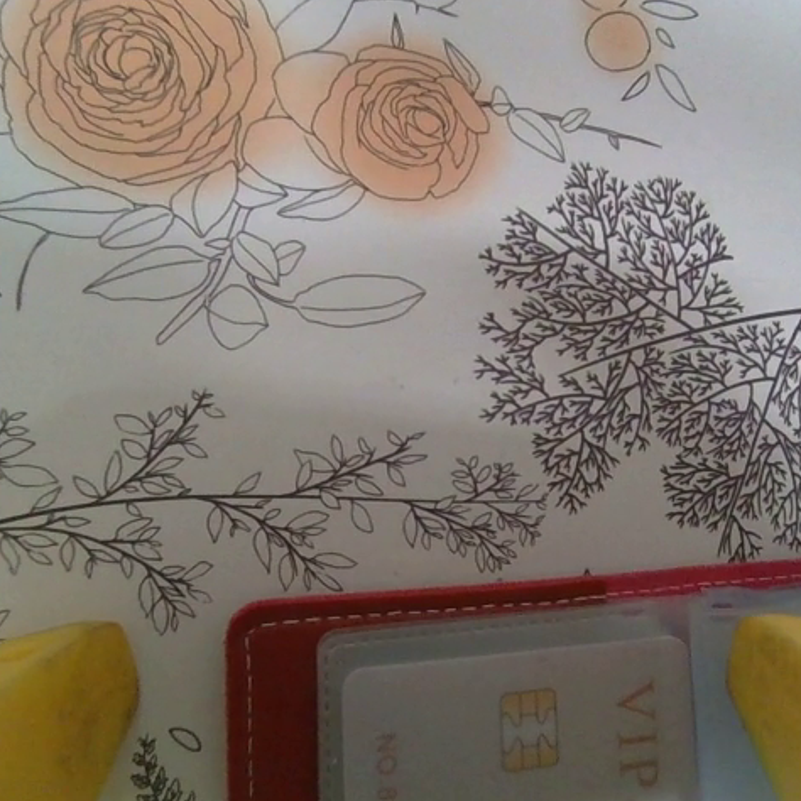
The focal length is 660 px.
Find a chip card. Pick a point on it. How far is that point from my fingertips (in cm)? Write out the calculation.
Where the fingertips would meet: pixel (452, 642), depth ≈ 9.4 cm
Chip card: pixel (523, 724), depth ≈ 10.1 cm
Ahead = object depth − fingertip depth = 10.1 − 9.4 = 0.7 cm
Right of the fingertips ≈ 1.1 cm
Down from the fingertips ≈ 1.5 cm
Straight-line distance = √(ahead² + right² + down²) = √(0.7² + 1.1² + 1.5²) = 2.0 cm
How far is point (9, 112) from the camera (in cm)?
9.6
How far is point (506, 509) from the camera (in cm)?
10.7
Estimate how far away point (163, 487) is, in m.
0.097
